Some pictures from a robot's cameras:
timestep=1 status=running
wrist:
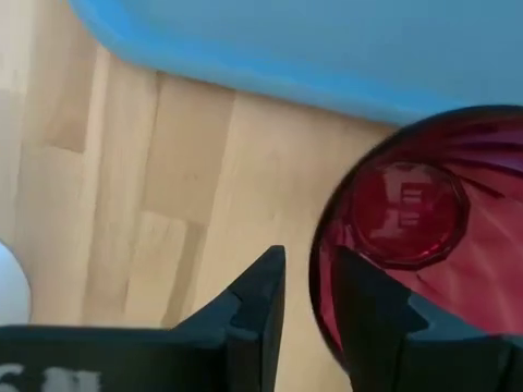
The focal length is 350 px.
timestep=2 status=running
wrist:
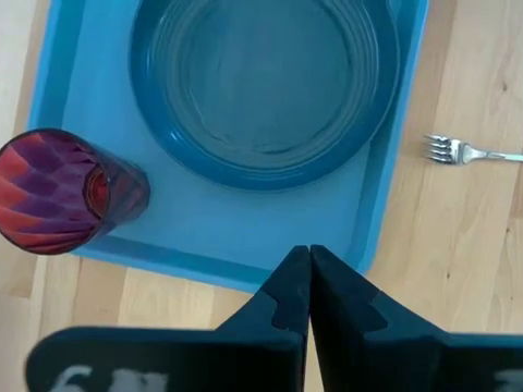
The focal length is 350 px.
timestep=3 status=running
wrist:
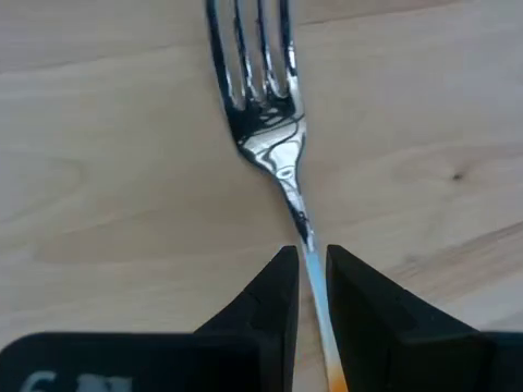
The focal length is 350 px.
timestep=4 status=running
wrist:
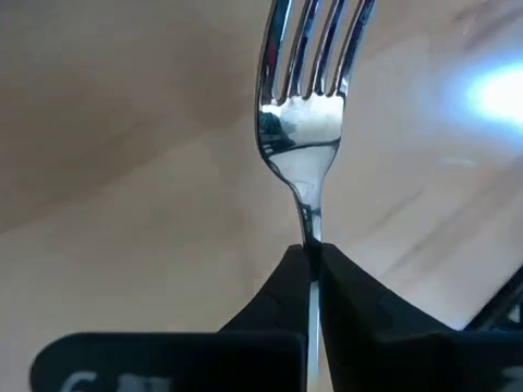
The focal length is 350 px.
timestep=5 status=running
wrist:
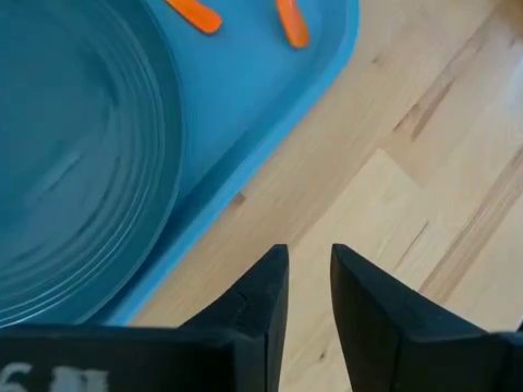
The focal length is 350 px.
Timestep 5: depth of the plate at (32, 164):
0.205 meters
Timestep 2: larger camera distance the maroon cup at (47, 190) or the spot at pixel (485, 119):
the spot at pixel (485, 119)
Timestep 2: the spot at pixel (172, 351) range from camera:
0.036 meters
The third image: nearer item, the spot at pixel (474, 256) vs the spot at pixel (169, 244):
the spot at pixel (169, 244)
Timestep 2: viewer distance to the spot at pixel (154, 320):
0.367 meters
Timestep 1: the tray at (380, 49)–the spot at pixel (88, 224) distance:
0.214 meters
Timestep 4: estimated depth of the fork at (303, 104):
0.094 meters
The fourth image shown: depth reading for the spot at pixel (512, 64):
0.191 meters
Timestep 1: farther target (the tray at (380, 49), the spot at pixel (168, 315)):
the spot at pixel (168, 315)
